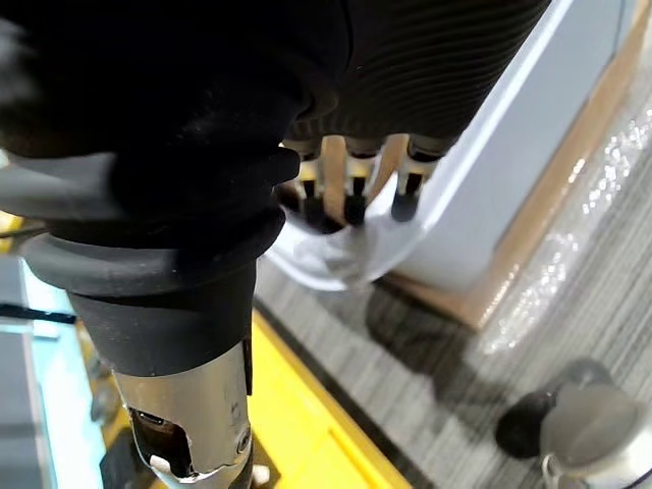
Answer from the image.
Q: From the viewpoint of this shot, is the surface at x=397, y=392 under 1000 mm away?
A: yes
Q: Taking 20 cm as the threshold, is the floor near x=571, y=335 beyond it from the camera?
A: yes
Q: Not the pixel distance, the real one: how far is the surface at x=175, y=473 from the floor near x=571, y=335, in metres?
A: roughly 0.591 m
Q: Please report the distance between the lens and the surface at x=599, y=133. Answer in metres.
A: I'd say 0.501 m.
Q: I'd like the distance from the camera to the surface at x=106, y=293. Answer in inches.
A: Maybe 2.3 in.
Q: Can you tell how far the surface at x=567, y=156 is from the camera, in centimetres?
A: The camera is 45.9 cm from the surface at x=567, y=156.
